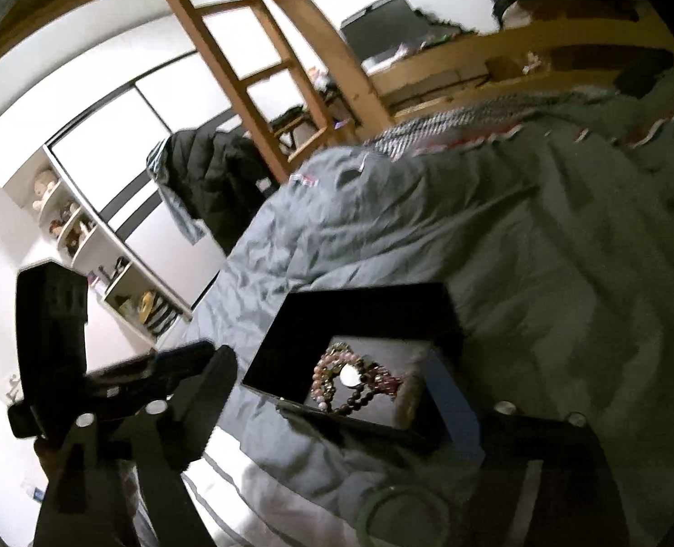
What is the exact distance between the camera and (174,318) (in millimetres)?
2001

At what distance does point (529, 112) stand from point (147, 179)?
90.03 inches

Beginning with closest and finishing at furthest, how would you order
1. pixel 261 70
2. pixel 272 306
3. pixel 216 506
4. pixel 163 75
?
pixel 216 506, pixel 272 306, pixel 261 70, pixel 163 75

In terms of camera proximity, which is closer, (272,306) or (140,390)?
(140,390)

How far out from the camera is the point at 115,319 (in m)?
1.78

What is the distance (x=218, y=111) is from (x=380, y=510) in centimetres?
279.8

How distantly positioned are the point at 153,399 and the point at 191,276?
85.33 inches

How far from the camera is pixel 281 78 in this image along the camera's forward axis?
210.2 cm

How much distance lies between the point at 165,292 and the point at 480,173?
85.87 inches

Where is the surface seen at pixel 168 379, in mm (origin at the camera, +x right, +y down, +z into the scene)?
(-91, 57, 123)

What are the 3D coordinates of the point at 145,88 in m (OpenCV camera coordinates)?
(-1.603, -1.579, 1.550)

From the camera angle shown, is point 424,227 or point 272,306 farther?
point 272,306

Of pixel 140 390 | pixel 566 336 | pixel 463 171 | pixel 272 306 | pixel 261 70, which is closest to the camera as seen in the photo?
pixel 140 390

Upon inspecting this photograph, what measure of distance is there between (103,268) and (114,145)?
3.232ft

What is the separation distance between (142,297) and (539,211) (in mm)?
2412

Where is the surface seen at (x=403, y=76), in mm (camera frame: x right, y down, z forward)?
(192, -562, 637)

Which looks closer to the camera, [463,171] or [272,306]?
[463,171]

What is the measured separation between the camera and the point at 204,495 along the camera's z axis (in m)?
0.23

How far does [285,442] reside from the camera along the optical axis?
24.6cm

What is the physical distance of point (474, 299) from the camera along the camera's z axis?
24.6 centimetres

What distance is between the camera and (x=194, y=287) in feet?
6.65

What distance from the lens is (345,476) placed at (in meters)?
0.20

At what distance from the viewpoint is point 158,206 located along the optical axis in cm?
178.3
